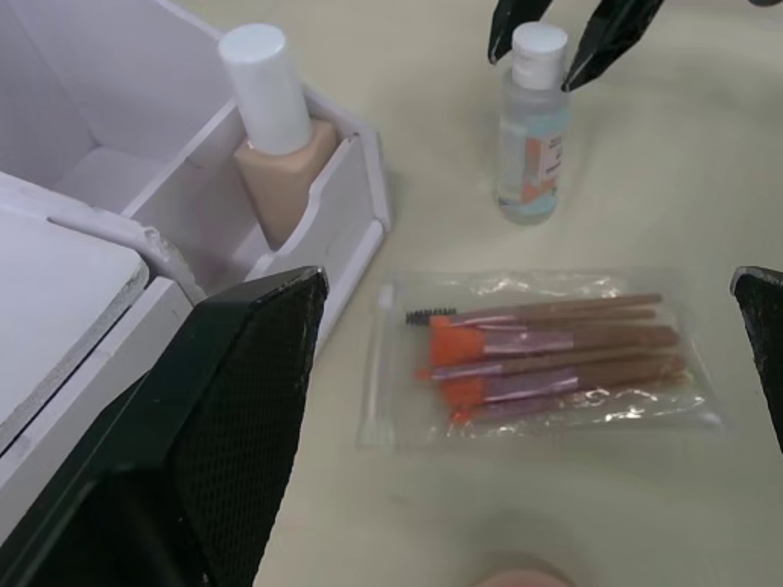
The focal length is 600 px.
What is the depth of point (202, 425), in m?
0.06
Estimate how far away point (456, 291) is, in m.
0.29
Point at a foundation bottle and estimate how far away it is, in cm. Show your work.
Location: (288, 146)
Edge pixels: (240, 26), (306, 201)
Apparent span = sqrt((306 - 240)^2 + (201 - 26)^2) = 187 px
True span ≈ 7.2 cm
Distance = focal length * true span / apparent span = 600 * 7.2 / 187 = 23.1 cm
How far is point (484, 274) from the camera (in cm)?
30.0
